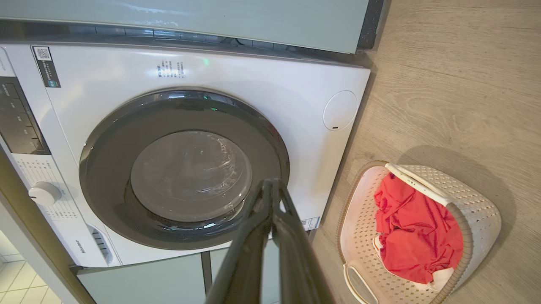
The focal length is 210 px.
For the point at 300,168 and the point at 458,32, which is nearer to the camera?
the point at 458,32

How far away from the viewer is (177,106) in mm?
425

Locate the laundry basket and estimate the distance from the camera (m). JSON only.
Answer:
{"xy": [473, 211], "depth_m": 0.282}

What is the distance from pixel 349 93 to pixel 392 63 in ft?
0.404

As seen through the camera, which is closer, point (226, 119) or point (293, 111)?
point (226, 119)

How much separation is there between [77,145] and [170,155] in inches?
7.38

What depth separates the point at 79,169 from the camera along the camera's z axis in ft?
1.427

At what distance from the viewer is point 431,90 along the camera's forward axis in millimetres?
434

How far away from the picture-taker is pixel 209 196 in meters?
0.628

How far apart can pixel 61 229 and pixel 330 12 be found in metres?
0.857

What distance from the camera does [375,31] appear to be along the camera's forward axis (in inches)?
21.13

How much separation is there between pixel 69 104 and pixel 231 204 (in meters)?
0.447

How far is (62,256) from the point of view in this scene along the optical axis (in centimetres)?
57.2

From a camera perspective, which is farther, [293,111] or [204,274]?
[204,274]

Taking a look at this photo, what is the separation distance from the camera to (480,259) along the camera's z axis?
29.9 cm

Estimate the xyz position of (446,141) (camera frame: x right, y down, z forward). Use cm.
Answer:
(35.7, -1.9, 40.8)

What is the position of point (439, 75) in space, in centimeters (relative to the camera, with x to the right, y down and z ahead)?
(35.1, -15.4, 41.5)

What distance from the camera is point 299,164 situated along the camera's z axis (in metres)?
0.627
